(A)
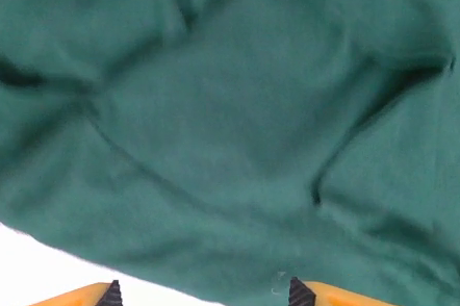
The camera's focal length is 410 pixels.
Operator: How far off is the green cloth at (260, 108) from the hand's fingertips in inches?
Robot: That's about 5.1 inches.
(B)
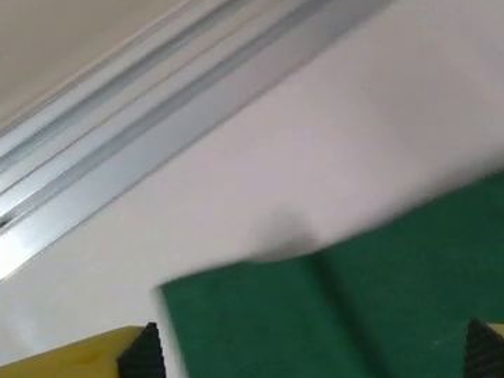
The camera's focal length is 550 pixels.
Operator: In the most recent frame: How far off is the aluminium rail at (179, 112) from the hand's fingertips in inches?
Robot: 8.6 inches.
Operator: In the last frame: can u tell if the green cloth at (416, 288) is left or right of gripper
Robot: Right, no doubt.
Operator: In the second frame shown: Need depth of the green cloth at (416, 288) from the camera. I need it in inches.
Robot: Roughly 10.9 inches from the viewpoint.
